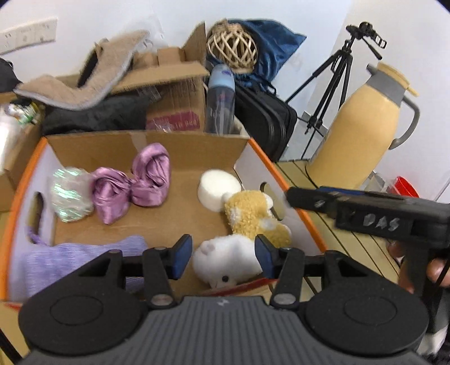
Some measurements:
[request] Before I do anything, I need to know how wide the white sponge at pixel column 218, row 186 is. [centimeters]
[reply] Around 6.1 centimeters.
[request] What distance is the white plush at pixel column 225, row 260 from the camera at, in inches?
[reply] Around 7.5 inches.
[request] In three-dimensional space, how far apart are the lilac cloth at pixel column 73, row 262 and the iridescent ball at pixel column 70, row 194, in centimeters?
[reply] Around 8.7 centimeters.
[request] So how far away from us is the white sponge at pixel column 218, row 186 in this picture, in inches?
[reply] Around 11.2 inches.
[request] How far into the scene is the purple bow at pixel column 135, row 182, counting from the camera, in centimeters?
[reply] Around 24.6 centimeters.
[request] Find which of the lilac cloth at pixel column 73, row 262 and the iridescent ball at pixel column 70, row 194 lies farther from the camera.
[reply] The iridescent ball.
